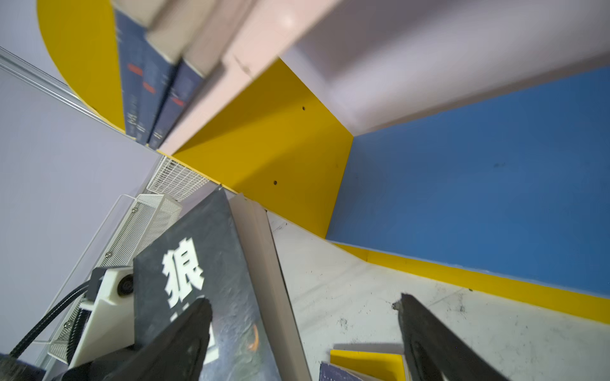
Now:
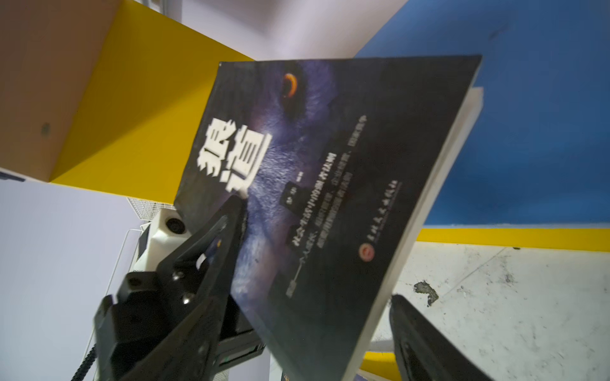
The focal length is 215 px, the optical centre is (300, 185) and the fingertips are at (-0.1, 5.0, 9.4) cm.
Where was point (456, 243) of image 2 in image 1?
[430, 278]
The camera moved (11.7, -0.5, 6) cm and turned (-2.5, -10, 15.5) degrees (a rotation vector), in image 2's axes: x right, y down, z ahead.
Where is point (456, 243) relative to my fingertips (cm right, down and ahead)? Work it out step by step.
In image 1: (430, 278)
Lens distortion: small
Corrected for the turn = (430, 278) rotated by (2.5, 10, -15.5) degrees = (508, 232)
Parallax in x = 508 − 456 = 52 px
Pixels from centre = 508 − 300 = 208 px
Depth = (focal length × move right − pixels from centre × move ahead) ÷ parallax = (215 × 11.7 − 208 × 6) ÷ 52 = (2515.5 − 1248) ÷ 52 = 1267.5 ÷ 52 = 24.4 cm
Right of the camera ≈ 17.7 cm
Down from the camera ≈ 6.2 cm
Offset = (right, down, depth) − fingertips = (17.7, 6.2, 24.4) − (-0.1, 5.0, 9.4) = (17.8, 1.2, 15.0) cm
If I closed now, would that point be between the fingertips? no
